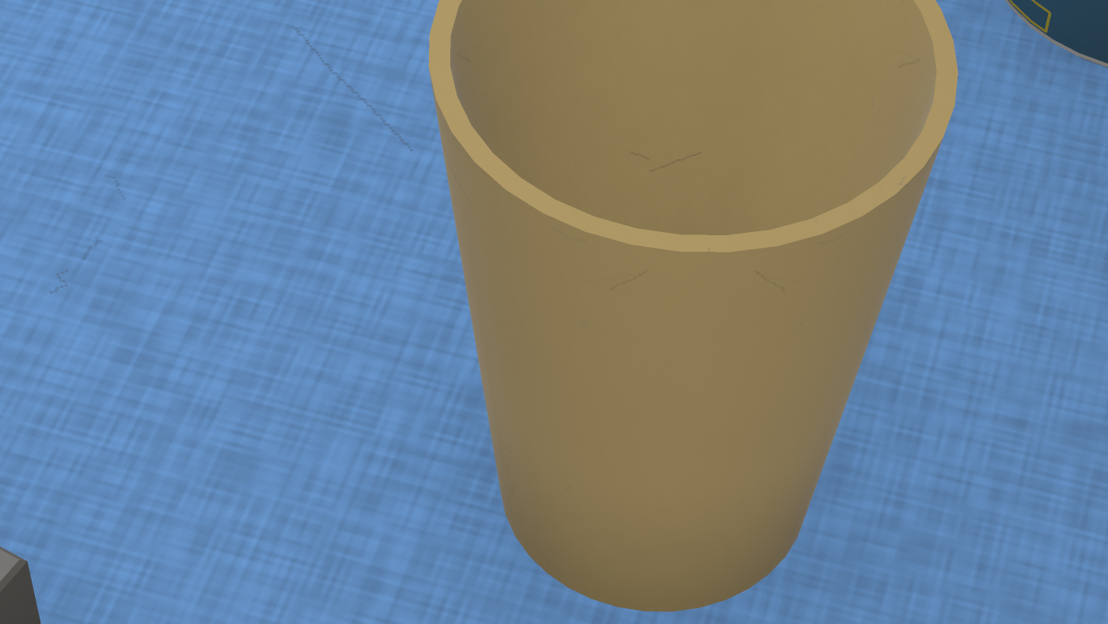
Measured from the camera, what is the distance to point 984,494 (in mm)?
461

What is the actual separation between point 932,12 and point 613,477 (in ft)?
0.276

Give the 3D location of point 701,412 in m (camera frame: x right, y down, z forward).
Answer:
(0.021, 0.014, 0.392)

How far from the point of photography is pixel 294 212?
0.498 meters

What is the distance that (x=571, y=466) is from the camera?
413 millimetres

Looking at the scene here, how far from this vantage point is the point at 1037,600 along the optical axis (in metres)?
0.447

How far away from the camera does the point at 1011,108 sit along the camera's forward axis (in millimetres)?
520

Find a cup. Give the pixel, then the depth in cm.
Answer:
[669,340], 37.6 cm

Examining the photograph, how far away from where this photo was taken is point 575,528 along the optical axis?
16.86 inches

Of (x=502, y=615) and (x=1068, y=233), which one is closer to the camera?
(x=502, y=615)

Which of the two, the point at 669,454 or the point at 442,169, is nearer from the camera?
the point at 669,454

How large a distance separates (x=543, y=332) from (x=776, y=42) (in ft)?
0.214

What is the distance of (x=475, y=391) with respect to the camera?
0.472 metres

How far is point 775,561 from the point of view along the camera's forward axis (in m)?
0.448

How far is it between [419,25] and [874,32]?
148 millimetres

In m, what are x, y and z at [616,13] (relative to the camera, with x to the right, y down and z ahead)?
(0.010, -0.046, 0.418)

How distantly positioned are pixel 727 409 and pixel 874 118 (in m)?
0.052

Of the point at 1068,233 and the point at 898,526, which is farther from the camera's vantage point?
the point at 1068,233
